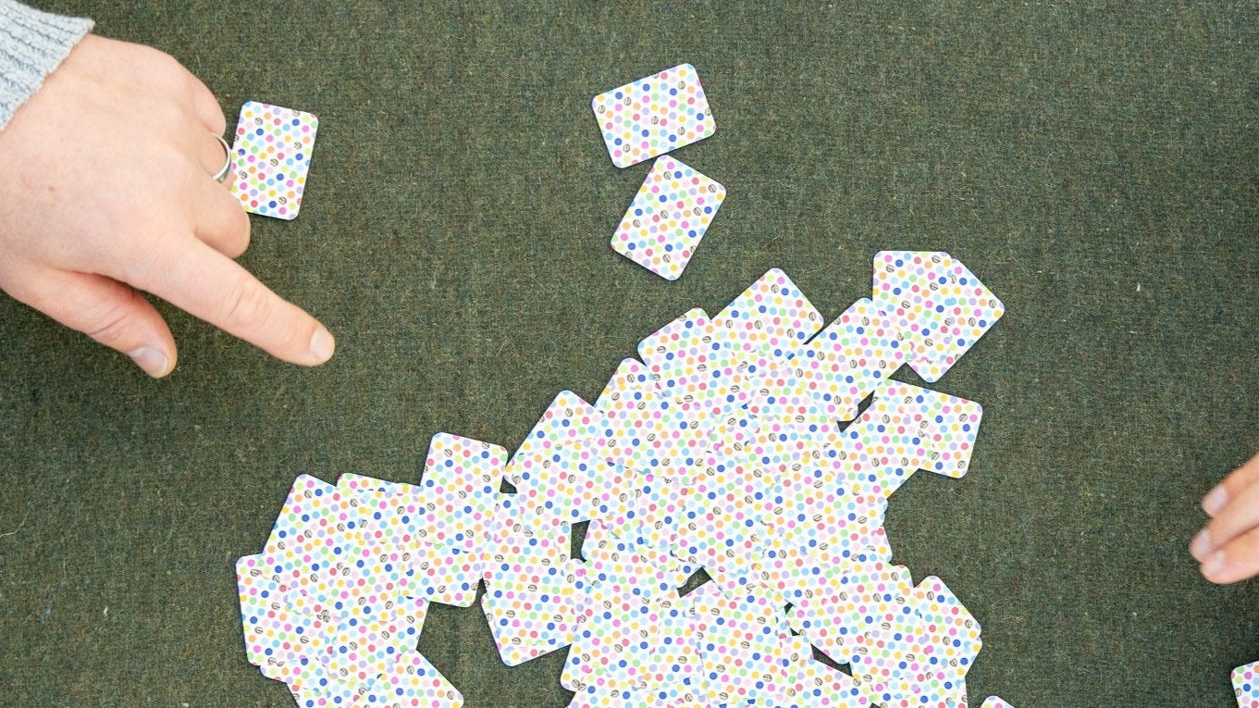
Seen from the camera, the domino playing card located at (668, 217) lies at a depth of 0.863 meters.
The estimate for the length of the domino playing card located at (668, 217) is 0.049 meters.
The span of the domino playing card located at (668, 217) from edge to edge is 0.035 meters.
